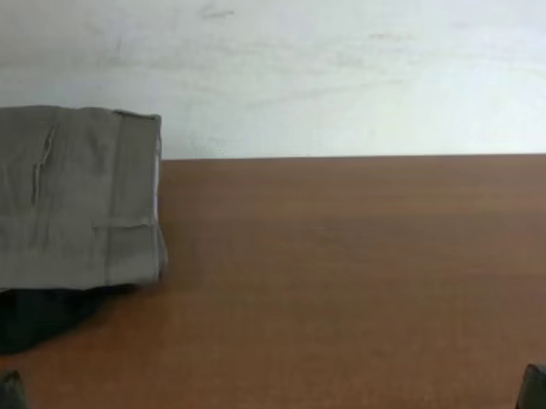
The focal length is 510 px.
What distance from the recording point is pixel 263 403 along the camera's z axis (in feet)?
1.01

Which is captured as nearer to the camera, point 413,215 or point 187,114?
point 413,215

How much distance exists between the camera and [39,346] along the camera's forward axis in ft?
1.16

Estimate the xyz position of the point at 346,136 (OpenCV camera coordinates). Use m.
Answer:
(0.090, -0.084, 0.627)

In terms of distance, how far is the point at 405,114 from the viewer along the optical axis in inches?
24.25

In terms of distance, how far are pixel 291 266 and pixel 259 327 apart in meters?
0.08

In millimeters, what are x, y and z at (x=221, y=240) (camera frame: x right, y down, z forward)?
(-48, 34, 473)

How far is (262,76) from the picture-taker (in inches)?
23.17

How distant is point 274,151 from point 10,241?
1.085 ft

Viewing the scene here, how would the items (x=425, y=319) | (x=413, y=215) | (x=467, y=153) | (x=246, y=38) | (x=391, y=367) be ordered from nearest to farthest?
(x=391, y=367), (x=425, y=319), (x=413, y=215), (x=246, y=38), (x=467, y=153)

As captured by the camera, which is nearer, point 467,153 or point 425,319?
point 425,319

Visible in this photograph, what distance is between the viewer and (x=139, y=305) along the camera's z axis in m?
0.39

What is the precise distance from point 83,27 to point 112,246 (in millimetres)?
285

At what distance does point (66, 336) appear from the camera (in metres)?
0.36

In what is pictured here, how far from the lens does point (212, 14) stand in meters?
0.56

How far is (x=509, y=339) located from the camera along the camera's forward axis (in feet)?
1.16

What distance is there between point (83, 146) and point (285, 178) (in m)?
0.22

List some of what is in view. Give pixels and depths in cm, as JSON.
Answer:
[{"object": "white wall", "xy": [322, 28], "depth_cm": 56.5}]
